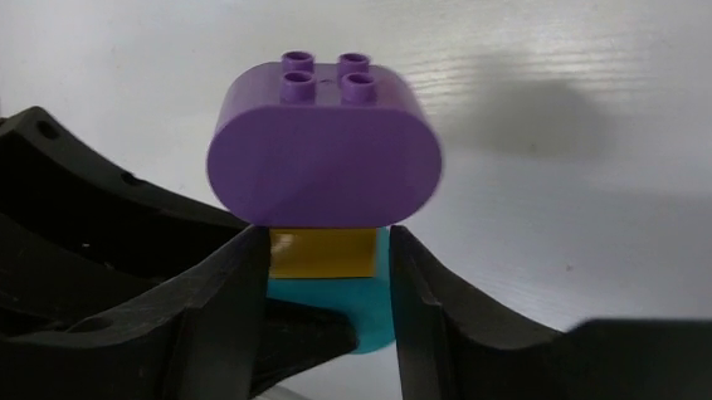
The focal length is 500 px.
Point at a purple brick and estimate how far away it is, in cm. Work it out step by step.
Pixel: (323, 145)
Opposite edges: (213, 139), (437, 139)
Span in pixels = 437 - 213 = 224 px
True span ~ 5.8 cm
Distance from the camera = focal length * true span / span in pixels = 500 * 5.8 / 224 = 12.9 cm
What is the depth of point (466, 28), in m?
0.259
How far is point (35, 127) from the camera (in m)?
0.161
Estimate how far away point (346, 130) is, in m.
0.127
